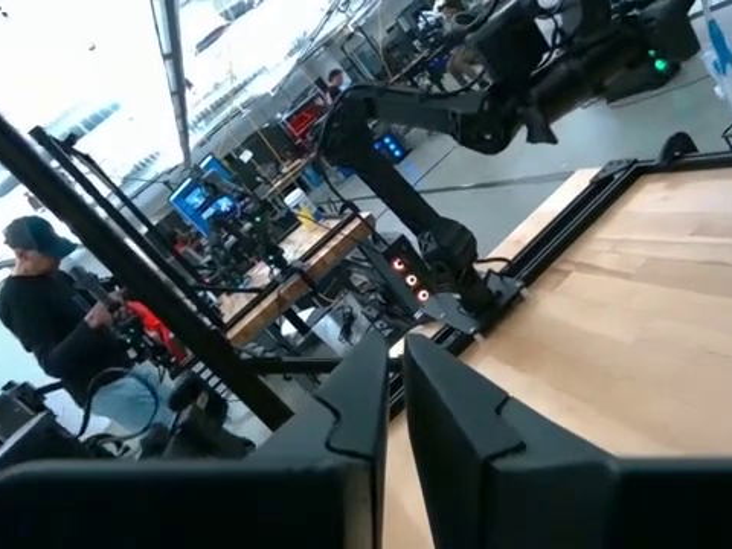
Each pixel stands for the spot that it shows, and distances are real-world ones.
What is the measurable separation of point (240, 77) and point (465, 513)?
18.276ft

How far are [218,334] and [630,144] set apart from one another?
302.8 centimetres

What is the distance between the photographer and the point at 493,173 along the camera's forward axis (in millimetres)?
4147

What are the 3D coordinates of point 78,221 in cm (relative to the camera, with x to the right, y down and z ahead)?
(-36.5, -6.7, 61.2)

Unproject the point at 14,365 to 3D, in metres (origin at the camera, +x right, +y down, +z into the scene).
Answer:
(-3.598, 0.929, 4.921)

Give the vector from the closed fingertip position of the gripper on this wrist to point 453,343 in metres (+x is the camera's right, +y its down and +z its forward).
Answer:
(0.134, 0.094, 0.694)

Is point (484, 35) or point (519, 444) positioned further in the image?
point (484, 35)

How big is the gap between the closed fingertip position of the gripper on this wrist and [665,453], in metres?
0.462

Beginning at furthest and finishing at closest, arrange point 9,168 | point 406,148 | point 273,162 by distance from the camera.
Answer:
point 406,148, point 273,162, point 9,168

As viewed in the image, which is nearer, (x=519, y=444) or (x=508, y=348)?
(x=519, y=444)

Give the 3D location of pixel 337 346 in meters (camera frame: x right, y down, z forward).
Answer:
(-0.164, 0.415, 2.843)

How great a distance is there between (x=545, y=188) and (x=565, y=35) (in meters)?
2.898

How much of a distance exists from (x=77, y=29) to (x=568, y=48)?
3662 mm

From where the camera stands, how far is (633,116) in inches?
126.98

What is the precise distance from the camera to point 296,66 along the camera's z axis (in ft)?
17.402

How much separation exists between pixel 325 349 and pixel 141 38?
9.195 feet

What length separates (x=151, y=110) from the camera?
15.108 ft

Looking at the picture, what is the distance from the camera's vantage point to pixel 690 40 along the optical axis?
458 millimetres

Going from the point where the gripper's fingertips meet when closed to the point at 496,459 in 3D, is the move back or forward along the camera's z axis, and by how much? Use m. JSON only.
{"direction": "back", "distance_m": 0.050}

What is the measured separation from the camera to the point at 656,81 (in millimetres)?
3316

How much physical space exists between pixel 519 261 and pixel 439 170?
459.9 centimetres

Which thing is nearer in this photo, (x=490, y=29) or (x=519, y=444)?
(x=519, y=444)

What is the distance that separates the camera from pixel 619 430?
0.507 m

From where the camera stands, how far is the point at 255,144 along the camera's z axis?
17.138 ft

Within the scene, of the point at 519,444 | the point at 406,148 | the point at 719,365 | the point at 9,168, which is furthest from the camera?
the point at 406,148

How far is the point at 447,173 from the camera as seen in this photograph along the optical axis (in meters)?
5.037

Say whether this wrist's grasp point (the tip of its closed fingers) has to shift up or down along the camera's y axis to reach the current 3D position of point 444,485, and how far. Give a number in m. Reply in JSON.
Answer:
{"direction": "down", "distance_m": 0.017}
